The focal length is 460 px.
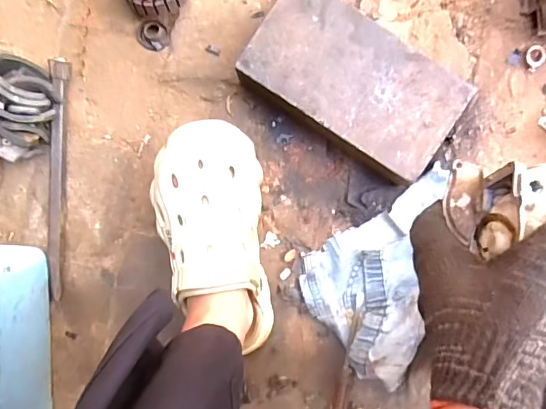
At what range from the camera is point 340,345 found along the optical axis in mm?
563

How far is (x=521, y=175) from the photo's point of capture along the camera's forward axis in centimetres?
26.3

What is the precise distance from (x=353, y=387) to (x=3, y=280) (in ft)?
1.33

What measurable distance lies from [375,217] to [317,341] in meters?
0.17

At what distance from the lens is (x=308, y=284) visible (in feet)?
1.81

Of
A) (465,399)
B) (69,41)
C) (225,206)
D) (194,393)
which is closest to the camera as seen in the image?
(465,399)

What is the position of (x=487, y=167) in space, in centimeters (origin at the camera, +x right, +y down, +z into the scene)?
(25.1, -4.3, 53.9)

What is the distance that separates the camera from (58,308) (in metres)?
0.55

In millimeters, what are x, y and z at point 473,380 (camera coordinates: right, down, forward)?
(95, 84, 219)

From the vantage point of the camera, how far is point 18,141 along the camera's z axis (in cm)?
50.0

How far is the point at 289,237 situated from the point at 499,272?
328mm

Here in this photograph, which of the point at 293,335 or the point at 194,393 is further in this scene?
the point at 293,335

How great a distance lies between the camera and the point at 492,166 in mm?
538

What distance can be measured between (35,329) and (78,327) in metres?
0.06

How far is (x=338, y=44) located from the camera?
1.566 ft

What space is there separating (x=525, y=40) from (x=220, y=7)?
35.1cm

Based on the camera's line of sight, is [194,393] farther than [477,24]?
No

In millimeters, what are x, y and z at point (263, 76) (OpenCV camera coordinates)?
(-10, -134, 480)

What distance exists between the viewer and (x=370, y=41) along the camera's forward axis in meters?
0.47

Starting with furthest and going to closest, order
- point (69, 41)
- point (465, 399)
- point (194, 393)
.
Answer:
point (69, 41), point (194, 393), point (465, 399)

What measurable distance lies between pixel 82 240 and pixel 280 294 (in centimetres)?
24.6

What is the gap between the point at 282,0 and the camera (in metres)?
0.47

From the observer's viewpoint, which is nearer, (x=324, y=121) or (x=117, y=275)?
(x=324, y=121)
